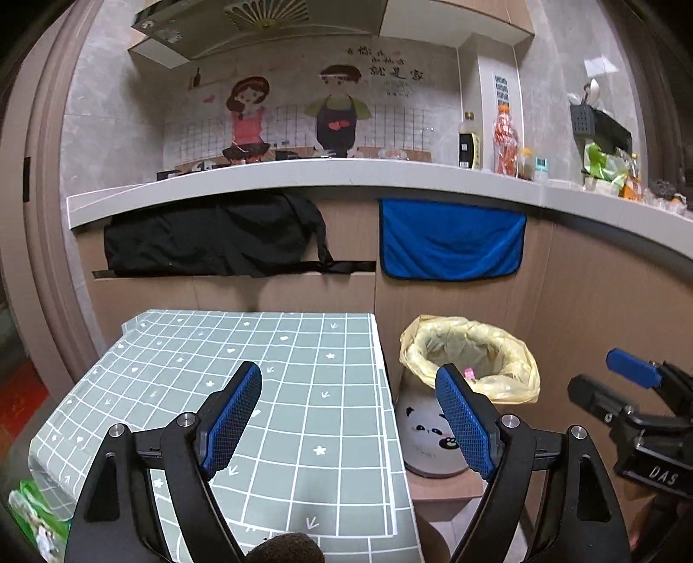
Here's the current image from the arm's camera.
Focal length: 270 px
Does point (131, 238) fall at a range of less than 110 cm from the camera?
yes
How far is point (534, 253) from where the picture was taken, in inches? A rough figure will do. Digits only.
21
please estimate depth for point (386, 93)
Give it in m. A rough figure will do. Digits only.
0.86
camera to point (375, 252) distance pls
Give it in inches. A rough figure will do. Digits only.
22
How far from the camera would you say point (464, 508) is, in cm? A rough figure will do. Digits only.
47
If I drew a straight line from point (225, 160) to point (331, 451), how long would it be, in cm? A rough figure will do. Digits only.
114
